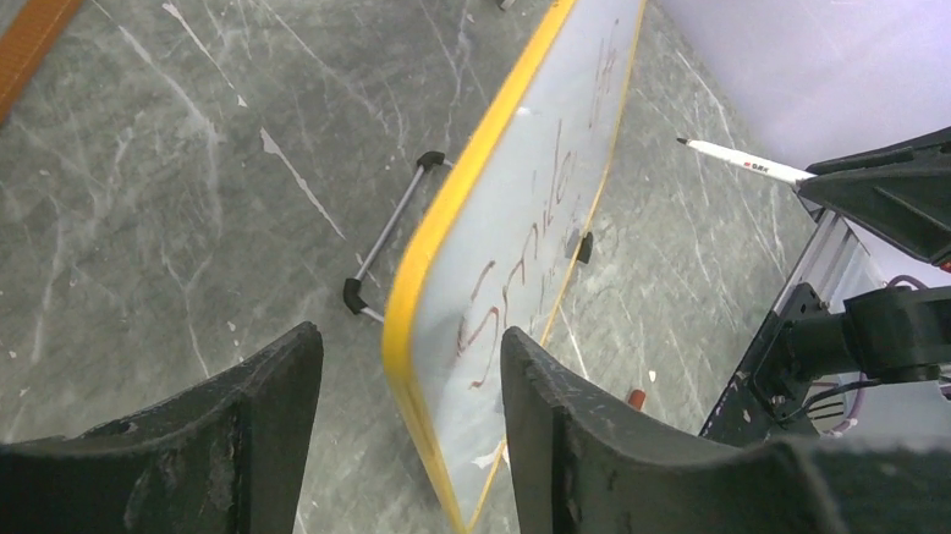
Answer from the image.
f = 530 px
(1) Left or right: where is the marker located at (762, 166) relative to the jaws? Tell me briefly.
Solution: For the marker located at (762, 166), it's right.
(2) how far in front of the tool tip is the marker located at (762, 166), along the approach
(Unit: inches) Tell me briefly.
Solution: Around 7.4 inches to go.
